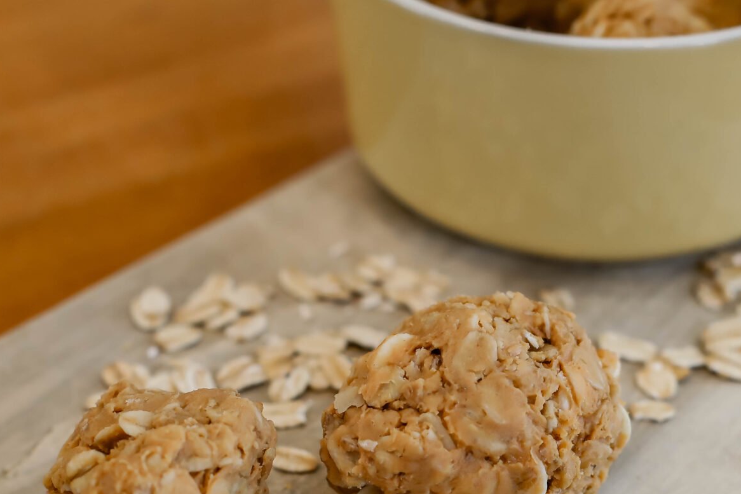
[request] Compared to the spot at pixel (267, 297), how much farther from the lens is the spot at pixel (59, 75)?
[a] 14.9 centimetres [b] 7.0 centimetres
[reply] [b]
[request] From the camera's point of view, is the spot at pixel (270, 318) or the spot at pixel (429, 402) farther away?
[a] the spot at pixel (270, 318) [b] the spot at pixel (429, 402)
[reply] [a]
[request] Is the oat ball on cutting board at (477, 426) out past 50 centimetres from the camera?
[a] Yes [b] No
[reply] [b]
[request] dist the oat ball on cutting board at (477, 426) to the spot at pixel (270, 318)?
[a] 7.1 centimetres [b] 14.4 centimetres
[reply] [a]
